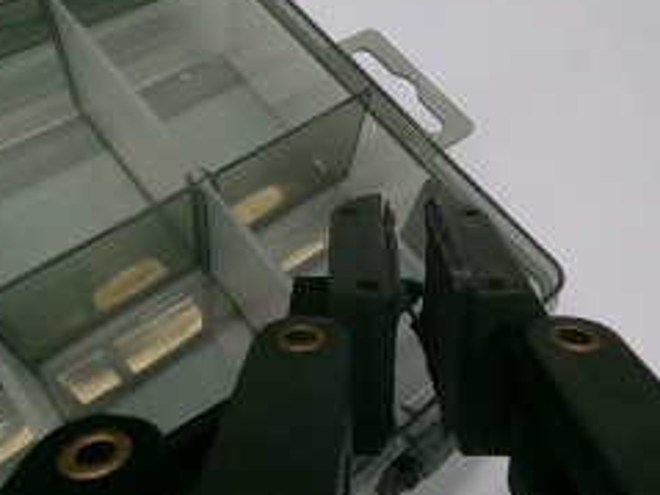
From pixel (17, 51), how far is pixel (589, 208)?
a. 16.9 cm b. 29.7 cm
a. 16.9 cm
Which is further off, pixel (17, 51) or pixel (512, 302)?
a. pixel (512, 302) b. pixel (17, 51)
b. pixel (17, 51)
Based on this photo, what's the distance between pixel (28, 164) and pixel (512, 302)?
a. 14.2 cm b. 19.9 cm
a. 14.2 cm
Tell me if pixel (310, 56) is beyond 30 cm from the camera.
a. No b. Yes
a. No
